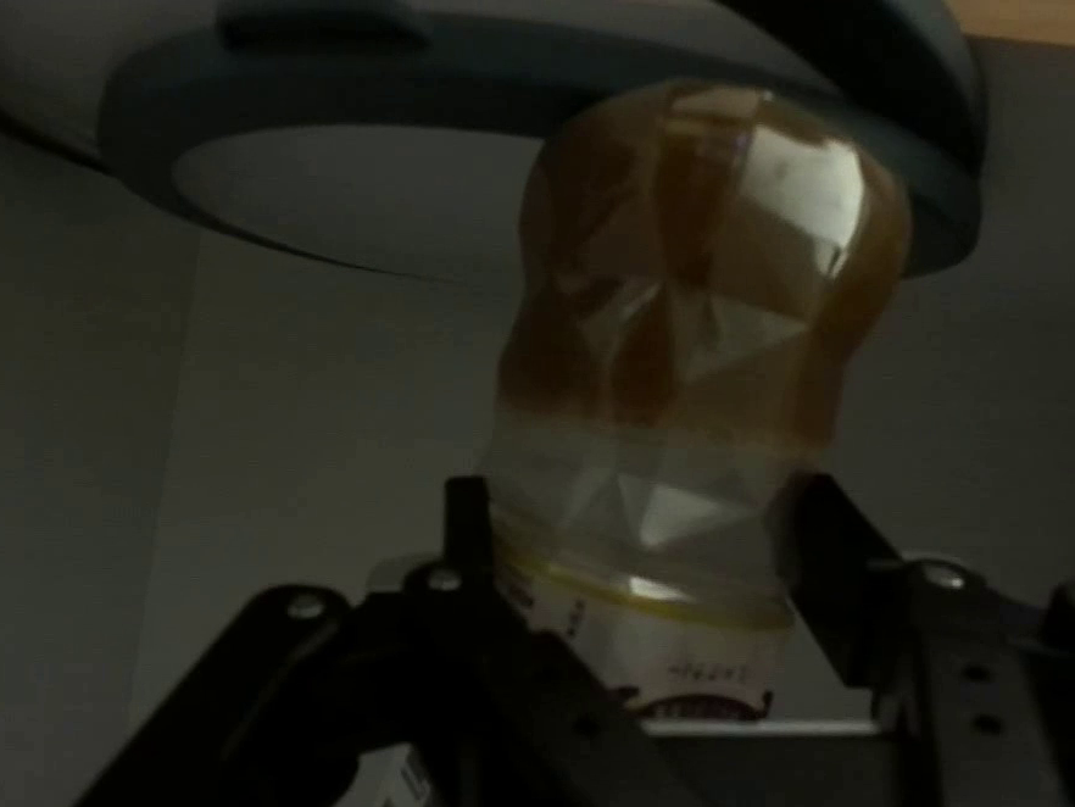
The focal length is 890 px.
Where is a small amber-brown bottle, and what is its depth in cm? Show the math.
Position in the image: (705, 270)
Edges: (508, 341), (829, 441)
Size in the image = √((829 − 508)² + (441 − 341)²) = 336 px
True size ≈ 6.1 cm
Depth = focal length × true size / size in the image = 890 × 6.1 / 336 = 16.2 cm
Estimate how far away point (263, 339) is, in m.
0.461
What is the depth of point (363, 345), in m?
0.454
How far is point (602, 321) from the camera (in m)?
0.154
